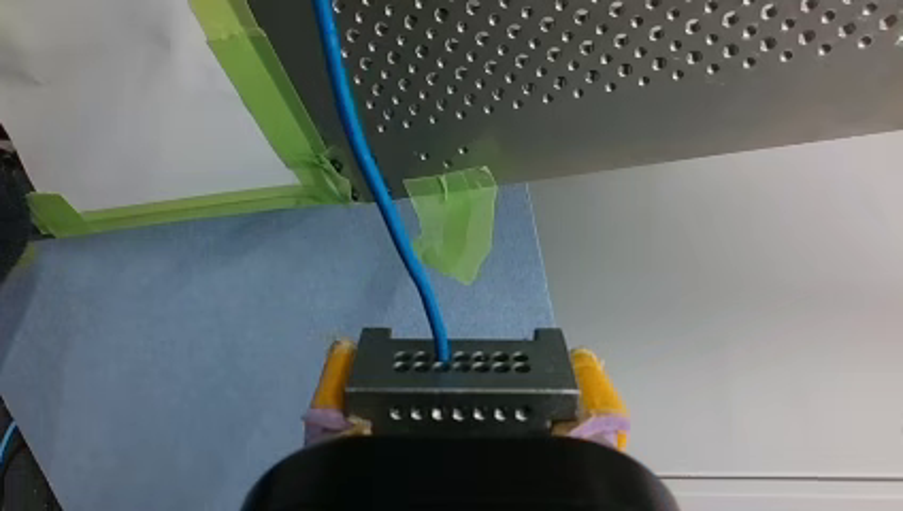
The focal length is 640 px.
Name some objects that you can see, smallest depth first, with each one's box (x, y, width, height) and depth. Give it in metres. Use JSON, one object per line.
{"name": "perforated metal panel", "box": [251, 0, 652, 189], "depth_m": 0.422}
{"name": "green tape", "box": [190, 0, 161, 202], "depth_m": 0.430}
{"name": "white paper sheet", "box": [0, 0, 296, 211], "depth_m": 0.494}
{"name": "green tape", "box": [405, 168, 93, 115], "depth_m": 0.508}
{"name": "green tape", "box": [28, 185, 298, 53], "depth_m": 0.611}

